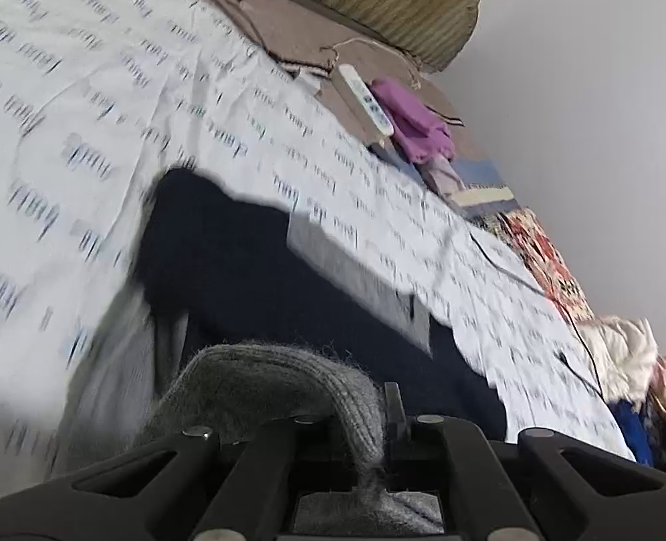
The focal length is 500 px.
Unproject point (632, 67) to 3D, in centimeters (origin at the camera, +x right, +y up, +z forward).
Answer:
(128.2, 89.3, 176.7)

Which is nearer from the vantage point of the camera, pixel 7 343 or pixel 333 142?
pixel 7 343

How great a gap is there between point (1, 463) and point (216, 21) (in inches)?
21.41

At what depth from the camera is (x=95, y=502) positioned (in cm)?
6.5

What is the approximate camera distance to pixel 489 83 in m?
2.085

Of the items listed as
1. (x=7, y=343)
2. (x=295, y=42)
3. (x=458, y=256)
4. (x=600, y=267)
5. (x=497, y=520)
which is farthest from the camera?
(x=600, y=267)

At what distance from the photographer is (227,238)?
37.1 centimetres

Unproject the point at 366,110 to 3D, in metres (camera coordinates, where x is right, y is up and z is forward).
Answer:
(0.062, 0.305, 0.920)

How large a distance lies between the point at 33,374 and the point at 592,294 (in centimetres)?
223.1

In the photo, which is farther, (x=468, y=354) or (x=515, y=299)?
(x=515, y=299)

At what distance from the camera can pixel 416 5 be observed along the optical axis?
1473 millimetres

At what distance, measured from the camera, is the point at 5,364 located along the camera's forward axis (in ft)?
0.663

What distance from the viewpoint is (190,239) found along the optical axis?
340 millimetres

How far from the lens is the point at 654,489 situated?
65 mm

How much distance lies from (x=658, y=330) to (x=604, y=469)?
2.334m

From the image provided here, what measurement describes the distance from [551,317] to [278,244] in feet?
2.031

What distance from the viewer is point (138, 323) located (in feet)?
0.907

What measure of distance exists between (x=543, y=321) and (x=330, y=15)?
3.288 feet

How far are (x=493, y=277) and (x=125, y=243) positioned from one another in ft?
2.142

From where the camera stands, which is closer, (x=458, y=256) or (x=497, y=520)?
(x=497, y=520)

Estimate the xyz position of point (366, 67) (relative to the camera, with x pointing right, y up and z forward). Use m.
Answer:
(0.076, 0.499, 1.165)

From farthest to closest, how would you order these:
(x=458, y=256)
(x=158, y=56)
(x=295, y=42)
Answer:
(x=295, y=42), (x=458, y=256), (x=158, y=56)

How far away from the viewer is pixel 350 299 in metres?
0.454
